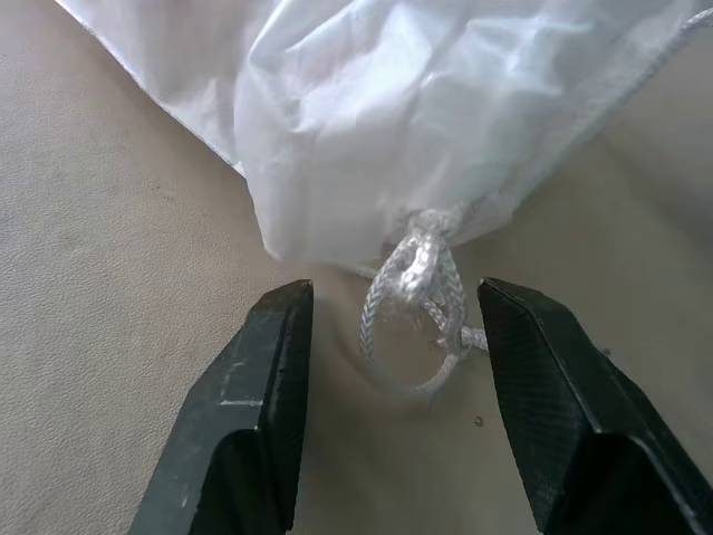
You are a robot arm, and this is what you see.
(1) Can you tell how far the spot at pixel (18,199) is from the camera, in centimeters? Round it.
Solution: 10
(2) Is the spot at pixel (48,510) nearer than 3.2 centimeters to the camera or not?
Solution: no
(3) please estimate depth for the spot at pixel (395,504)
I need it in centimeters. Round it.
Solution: 8
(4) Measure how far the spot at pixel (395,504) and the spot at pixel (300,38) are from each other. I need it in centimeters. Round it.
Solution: 9
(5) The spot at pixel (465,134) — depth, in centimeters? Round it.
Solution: 8
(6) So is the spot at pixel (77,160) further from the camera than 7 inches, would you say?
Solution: no
